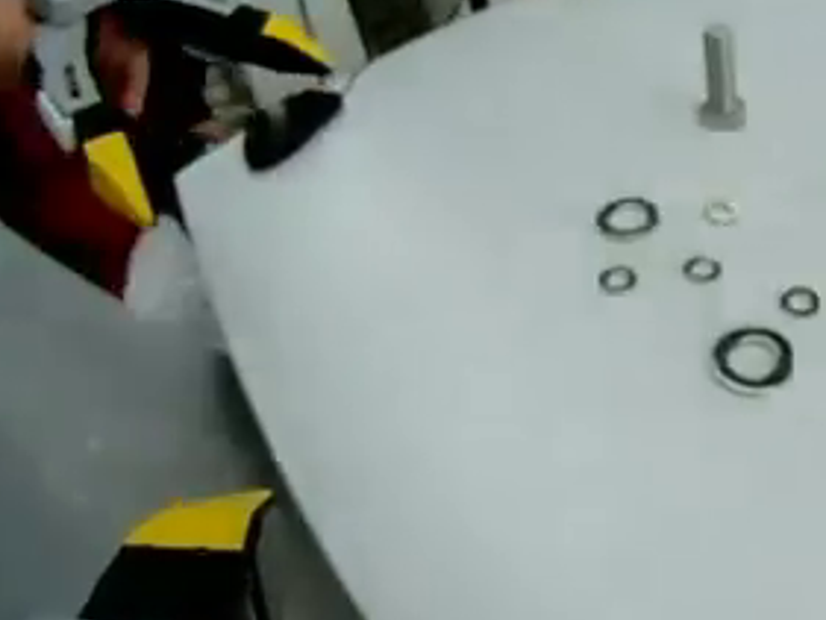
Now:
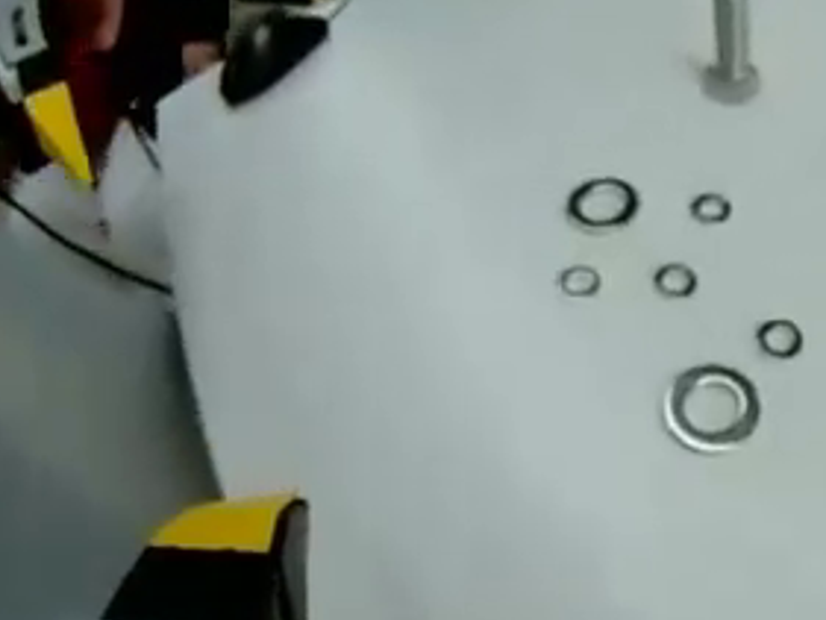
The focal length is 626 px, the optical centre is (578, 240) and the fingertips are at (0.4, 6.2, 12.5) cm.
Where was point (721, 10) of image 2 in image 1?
[710, 53]
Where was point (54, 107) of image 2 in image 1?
[114, 152]
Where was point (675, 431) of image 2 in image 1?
[722, 380]
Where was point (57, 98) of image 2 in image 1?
[115, 144]
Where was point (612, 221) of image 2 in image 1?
[638, 230]
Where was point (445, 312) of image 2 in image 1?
[495, 316]
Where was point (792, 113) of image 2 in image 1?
[780, 133]
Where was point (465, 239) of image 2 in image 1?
[505, 257]
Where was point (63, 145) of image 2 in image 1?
[124, 186]
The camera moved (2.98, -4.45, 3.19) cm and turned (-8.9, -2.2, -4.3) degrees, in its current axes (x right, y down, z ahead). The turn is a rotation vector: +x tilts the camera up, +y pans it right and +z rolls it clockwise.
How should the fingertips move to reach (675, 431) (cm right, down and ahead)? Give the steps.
Same point in image 1: (722, 380)
Lens distortion: small
Corrected for the turn = (722, 380) rotated by (8.9, 2.2, 4.3) degrees = (737, 292)
Shift in y = 292 − 431 = -139 px
Pixels from centre = 292 − 240 = 52 px
Depth = (focal length × move down − pixels from centre × move ahead) ÷ shift = (626 × (-4.45) − 52 × 3.19) ÷ (-139) = (-2785.7 − 165.88) ÷ (-139) = -2951.58 ÷ (-139) = 21.2 cm
Right of the camera ≈ 3.5 cm
Down from the camera ≈ 6.8 cm
Offset = (right, down, depth) − fingertips = (3.5, 6.8, 21.2) − (0.4, 6.2, 12.5) = (3.1, 0.6, 8.7) cm
Is that point where the fingertips would close? no
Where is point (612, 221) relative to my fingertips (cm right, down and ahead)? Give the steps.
Same point in image 1: (638, 230)
Lens distortion: small
Corrected for the turn = (638, 230) rotated by (8.9, 2.2, 4.3) degrees = (668, 137)
Shift in y = 137 − 221 = -84 px
Pixels from centre = 137 − 240 = -103 px
Depth = (focal length × move down − pixels from centre × move ahead) ÷ shift = (626 × (-4.45) − (-103) × 3.19) ÷ (-84) = (-2785.7 − (-328.57)) ÷ (-84) = -2457.13 ÷ (-84) = 29.3 cm
Right of the camera = (x − centre x) × depth ÷ focal length = (612 − 578) × 29.3 ÷ 626 = 1.6 cm
Down from the camera = (y − centre y) × depth ÷ focal length = (221 − 240) × 29.3 ÷ 626 = -0.9 cm
Offset = (right, down, depth) − fingertips = (1.6, -0.9, 29.3) − (0.4, 6.2, 12.5) = (1.2, -7.1, 16.8) cm
Is that point where the fingertips would close? no
